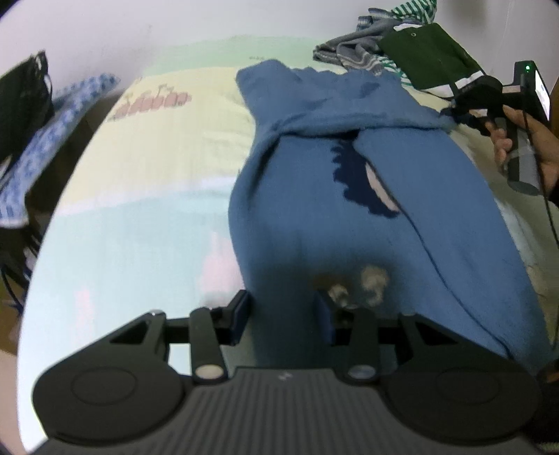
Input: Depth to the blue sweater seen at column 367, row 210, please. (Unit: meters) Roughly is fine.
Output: The blue sweater seen at column 367, row 210 sits 0.21 meters from the camera.
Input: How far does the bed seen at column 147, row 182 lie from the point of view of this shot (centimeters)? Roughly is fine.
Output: From where the picture was taken, the bed seen at column 147, row 182 is about 22 centimeters away.
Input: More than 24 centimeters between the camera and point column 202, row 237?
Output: No
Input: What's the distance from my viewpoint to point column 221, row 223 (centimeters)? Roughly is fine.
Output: The distance between the lens and point column 221, row 223 is 20 centimeters.
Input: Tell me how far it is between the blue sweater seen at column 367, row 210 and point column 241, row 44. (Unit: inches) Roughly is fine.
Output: Straight-line distance, the blue sweater seen at column 367, row 210 to point column 241, row 44: 22 inches.
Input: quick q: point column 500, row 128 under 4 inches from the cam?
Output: No
